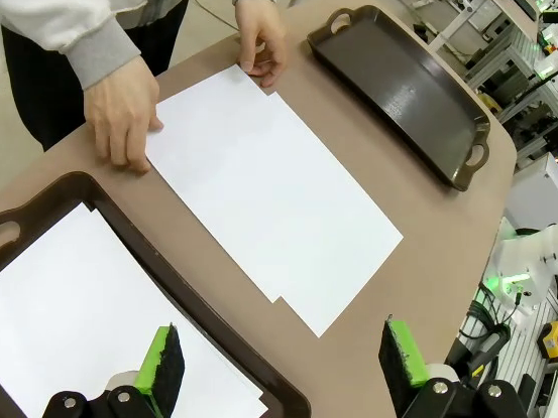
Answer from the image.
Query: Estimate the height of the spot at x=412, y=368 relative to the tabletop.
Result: 0.308m.
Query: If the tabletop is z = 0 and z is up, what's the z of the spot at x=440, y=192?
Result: 0.000m.
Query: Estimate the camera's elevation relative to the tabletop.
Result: 0.405m.
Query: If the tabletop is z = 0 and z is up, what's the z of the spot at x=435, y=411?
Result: 0.329m.
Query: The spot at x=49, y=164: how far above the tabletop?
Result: 0.000m.
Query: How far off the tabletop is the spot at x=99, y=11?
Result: 0.155m.
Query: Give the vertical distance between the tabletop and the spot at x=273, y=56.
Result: 0.058m.
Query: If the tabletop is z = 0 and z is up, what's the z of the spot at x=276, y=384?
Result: 0.018m.
